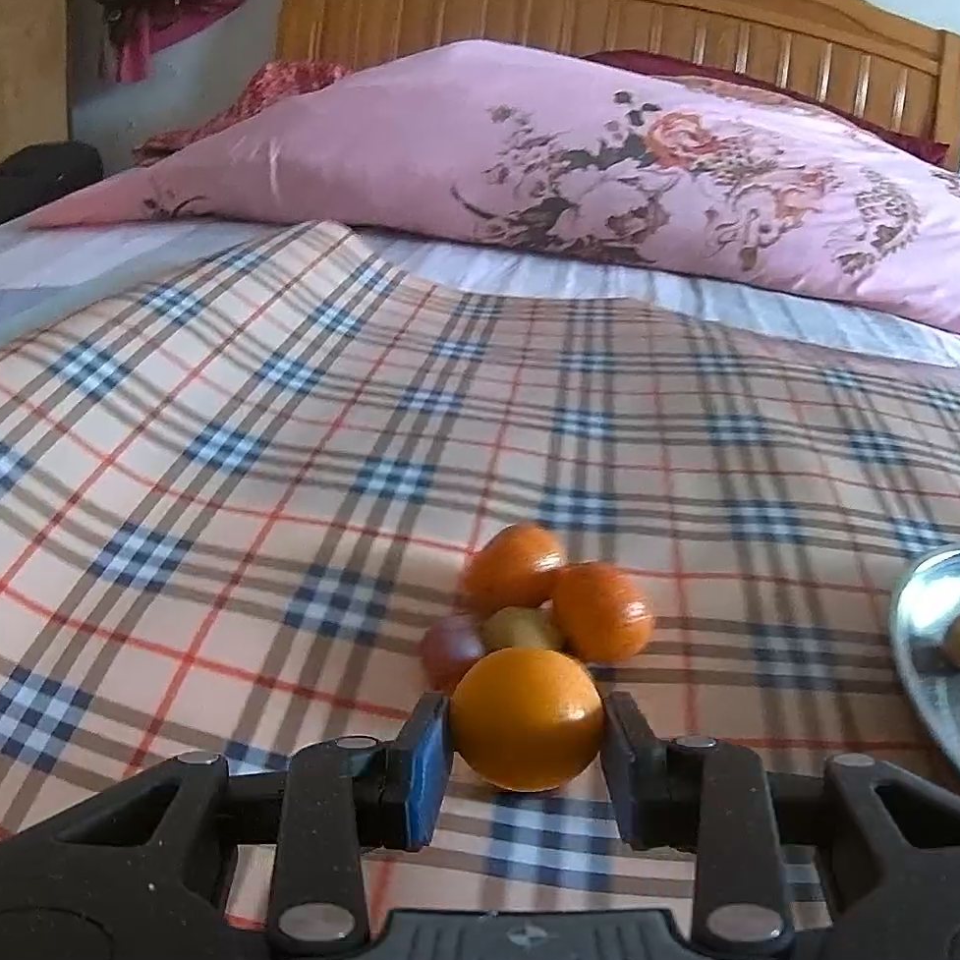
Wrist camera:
Would the tangerine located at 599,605 be narrow enough to fit between fingers spread 6.9cm apart?
Answer:
yes
Which 3D move takes the tangerine located at 599,605 to the small round orange fruit located at 528,707, stated as camera left/right, up/down and forward/back distances?
Answer:
2.6cm left, 0.6cm down and 14.2cm back
